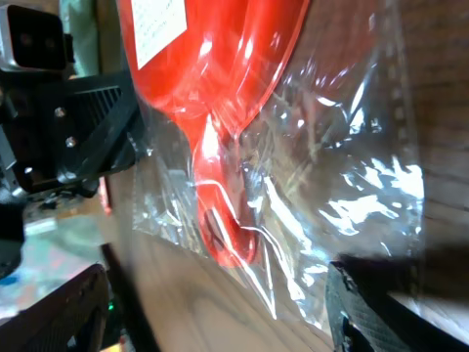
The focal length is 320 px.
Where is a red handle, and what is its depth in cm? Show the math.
Pixel: (230, 241)
Opposite edges: (202, 138), (238, 265)
Span in pixels = √((238 − 202)² + (265 − 138)²) = 132 px
Physical span ≈ 5.8 cm
Distance = focal length × physical span / span in pixels = 320 × 5.8 / 132 = 14.1 cm
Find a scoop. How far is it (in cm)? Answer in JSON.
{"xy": [206, 81], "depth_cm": 12.0}
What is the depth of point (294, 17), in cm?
8.9
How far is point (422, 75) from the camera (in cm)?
6.3
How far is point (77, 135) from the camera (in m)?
0.193
